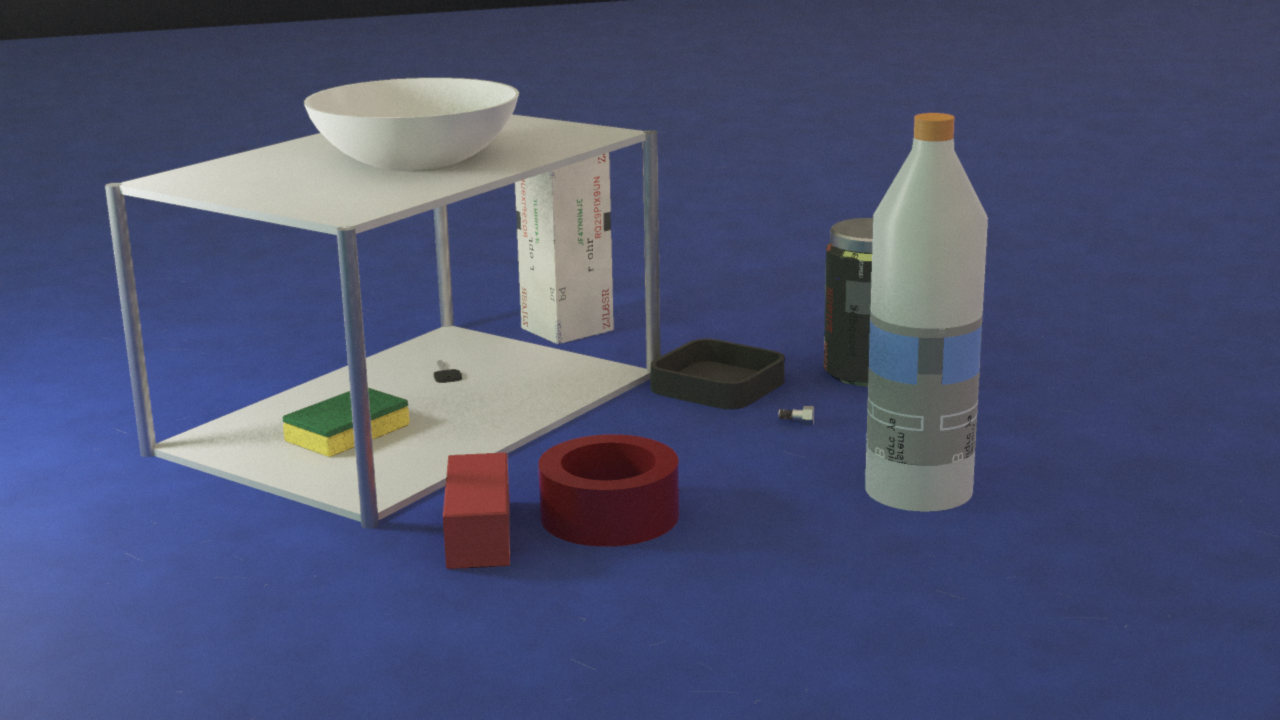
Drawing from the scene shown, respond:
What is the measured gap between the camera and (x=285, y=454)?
1436 mm

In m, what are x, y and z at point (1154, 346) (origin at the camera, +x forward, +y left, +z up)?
(1.679, -0.527, 0.014)

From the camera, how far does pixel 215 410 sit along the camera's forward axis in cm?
155.8

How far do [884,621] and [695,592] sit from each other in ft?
0.457

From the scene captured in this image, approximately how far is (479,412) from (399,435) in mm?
85

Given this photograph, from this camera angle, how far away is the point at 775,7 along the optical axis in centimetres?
412.3

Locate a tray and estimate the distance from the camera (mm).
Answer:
(717, 373), 1619 mm

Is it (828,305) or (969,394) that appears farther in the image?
(828,305)

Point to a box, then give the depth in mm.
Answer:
(566, 251), 1694 mm

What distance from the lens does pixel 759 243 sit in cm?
207.2

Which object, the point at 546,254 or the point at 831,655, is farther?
the point at 546,254

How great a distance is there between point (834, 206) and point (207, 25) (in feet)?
7.413

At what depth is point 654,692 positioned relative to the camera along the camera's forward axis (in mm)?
1066

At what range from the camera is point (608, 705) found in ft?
3.453

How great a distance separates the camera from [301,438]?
1.444m

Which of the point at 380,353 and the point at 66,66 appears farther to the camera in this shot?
the point at 66,66

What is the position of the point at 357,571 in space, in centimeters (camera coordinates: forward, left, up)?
(123.7, 21.3, -16.0)

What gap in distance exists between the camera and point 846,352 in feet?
5.174

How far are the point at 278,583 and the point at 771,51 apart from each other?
2466 millimetres
